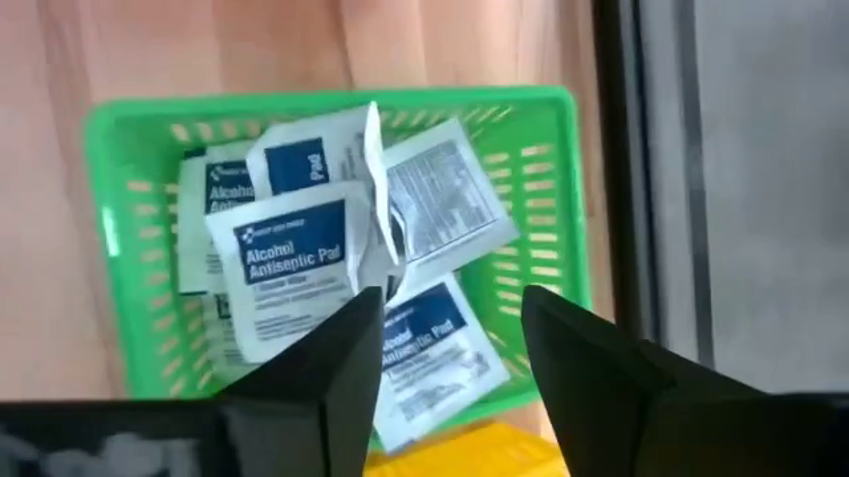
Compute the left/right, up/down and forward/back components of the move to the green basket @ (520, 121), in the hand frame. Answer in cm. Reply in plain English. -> Relative to the jaws and in their own frame, the green basket @ (520, 121) is 2.8 centimeters right, 3.9 centimeters up and 8.2 centimeters forward.
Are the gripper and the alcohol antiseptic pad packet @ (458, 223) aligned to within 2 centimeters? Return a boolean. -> True
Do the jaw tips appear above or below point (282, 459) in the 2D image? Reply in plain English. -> In the 2D image, the jaw tips are above point (282, 459).
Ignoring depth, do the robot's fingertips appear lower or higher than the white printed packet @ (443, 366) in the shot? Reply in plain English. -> The robot's fingertips are higher in the shot.
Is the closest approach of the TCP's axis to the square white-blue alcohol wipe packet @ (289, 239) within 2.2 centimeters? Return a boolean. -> False
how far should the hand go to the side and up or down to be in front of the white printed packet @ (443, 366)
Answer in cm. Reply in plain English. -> The sideways and vertical offset from the gripper's axis to the white printed packet @ (443, 366) is 0.4 centimeters left and 3.4 centimeters down.
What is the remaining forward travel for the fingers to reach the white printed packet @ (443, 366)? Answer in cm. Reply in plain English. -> Projected onto the approach axis, the distance from the fingertips to the white printed packet @ (443, 366) comes to 2.3 centimeters.
